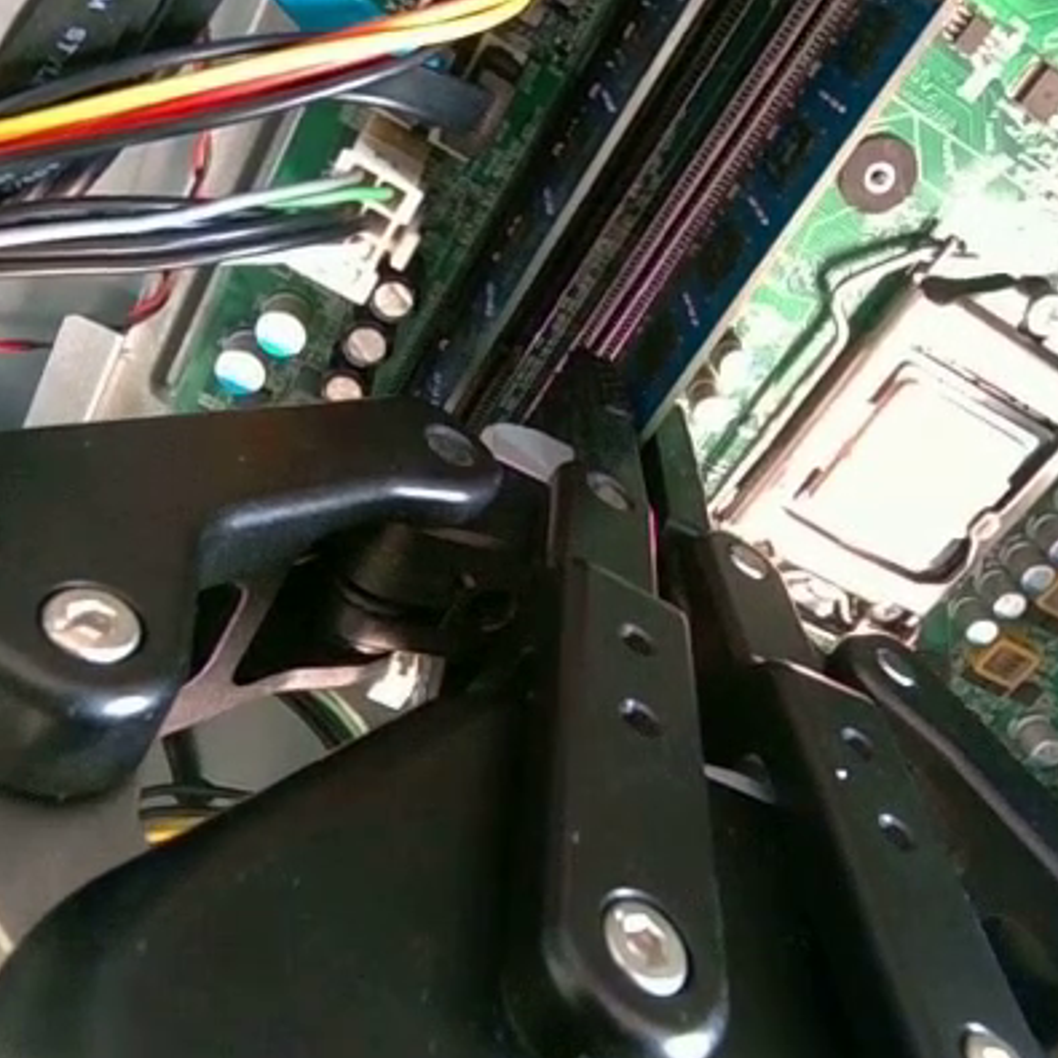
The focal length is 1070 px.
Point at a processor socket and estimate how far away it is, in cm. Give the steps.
Pixel: (949, 421)
Edge pixels: (813, 575), (1024, 336)
Apparent size = √((1024 - 813)² + (575 - 336)²) = 319 px
Real size ≈ 5.5 cm
Depth = focal length × real size / apparent size = 1070 × 5.5 / 319 = 18.4 cm
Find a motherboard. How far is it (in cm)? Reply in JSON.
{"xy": [984, 234], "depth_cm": 16.7}
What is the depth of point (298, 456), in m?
0.102
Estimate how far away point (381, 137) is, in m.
0.147
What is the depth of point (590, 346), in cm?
16.8
